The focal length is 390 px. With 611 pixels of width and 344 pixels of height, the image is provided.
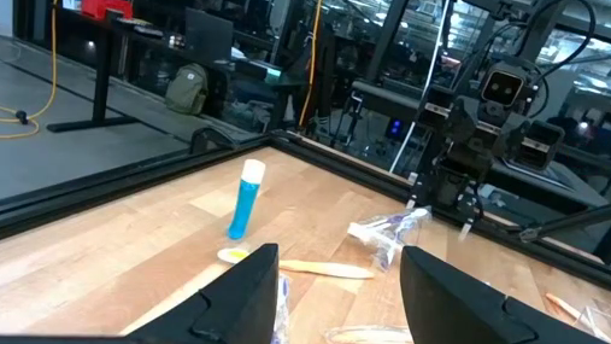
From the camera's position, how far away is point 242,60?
224.3 cm

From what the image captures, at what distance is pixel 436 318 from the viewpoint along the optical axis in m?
0.081

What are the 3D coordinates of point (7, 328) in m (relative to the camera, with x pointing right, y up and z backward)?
(-0.203, -0.107, -0.256)

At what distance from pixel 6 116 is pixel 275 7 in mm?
2341

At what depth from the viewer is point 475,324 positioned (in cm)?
6.6

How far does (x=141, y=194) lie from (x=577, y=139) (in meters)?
3.826

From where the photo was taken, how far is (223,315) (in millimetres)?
63

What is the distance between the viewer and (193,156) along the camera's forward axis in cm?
60.6

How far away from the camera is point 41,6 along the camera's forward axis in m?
4.406

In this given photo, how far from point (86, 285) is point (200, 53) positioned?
2162 mm

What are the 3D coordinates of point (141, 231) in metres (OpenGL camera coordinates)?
(-0.174, -0.063, -0.408)

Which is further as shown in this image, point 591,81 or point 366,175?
point 591,81

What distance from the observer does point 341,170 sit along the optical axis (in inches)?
31.22

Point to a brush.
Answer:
(277,322)

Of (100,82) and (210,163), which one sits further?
(100,82)

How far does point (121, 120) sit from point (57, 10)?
0.938 metres

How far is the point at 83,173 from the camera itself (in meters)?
2.208

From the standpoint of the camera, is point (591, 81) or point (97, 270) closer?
point (97, 270)
